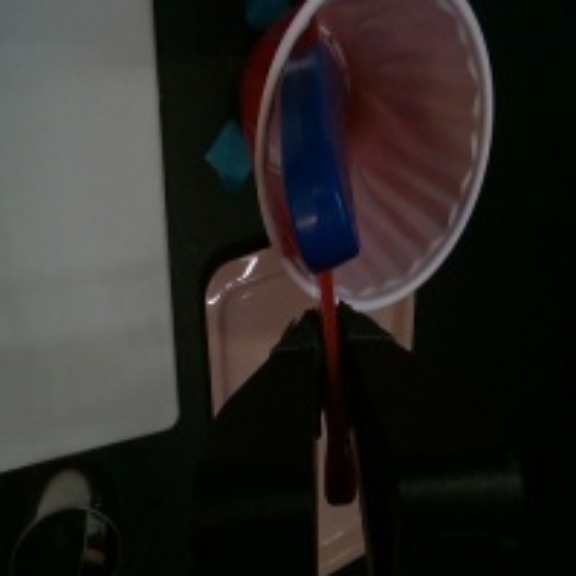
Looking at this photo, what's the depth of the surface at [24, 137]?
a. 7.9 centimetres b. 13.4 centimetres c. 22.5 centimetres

c

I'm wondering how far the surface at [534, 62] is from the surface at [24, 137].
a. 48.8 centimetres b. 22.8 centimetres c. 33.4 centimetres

c

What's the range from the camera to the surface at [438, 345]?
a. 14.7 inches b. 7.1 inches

a

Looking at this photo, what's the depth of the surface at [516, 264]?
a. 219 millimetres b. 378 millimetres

b

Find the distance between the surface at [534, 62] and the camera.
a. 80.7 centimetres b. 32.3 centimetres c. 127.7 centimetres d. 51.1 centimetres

b

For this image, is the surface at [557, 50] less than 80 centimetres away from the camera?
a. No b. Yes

b

